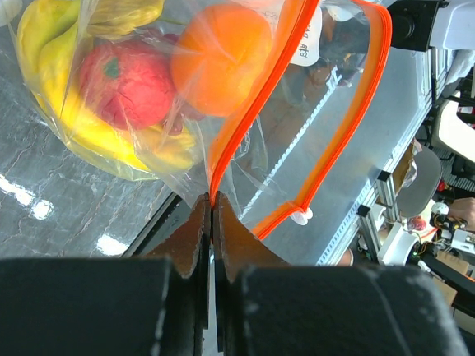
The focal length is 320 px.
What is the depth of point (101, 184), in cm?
32.7
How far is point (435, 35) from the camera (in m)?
0.400
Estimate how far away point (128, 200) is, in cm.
35.5
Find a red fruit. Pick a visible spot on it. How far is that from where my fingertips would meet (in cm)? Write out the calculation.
Where the fingertips would meet: pixel (212, 200), depth: about 14.9 cm
Red fruit: pixel (126, 85), depth: about 21.0 cm
Forward = object depth - fingertip depth = 21.0 - 14.9 = 6.1 cm
Right of the fingertips: about -5.7 cm
Down from the fingertips: about -6.8 cm
Straight-line distance = sqrt(forward^2 + right^2 + down^2) = sqrt(6.1^2 + (-5.7)^2 + (-6.8)^2) = 10.8 cm
